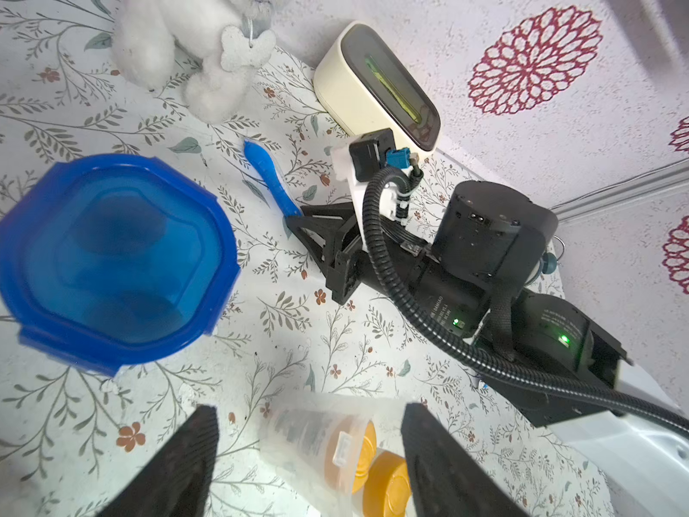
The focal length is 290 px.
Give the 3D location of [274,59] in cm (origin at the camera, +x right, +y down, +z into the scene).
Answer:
(-9.3, -24.6, 37.1)

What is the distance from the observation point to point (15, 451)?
6.41 inches

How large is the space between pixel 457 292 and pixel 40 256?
23.6 cm

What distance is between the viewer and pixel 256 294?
11.10 inches

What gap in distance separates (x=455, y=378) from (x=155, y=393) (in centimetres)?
37.5

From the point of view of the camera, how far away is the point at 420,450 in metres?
0.084

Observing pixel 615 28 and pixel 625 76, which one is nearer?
pixel 615 28

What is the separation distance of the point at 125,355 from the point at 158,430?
151mm

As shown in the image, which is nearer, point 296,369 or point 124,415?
point 124,415

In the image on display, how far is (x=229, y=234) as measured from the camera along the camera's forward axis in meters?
0.139

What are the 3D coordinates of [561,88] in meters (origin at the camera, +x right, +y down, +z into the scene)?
(0.354, -0.264, 0.512)

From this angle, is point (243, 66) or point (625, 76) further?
point (625, 76)

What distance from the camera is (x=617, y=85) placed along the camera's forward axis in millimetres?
512

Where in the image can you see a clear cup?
(318, 443)

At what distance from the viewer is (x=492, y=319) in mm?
215

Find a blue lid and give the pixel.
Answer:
[116, 259]

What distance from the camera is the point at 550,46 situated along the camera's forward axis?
1.474ft

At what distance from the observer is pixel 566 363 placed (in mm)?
200

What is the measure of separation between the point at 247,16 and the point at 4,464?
0.329 meters
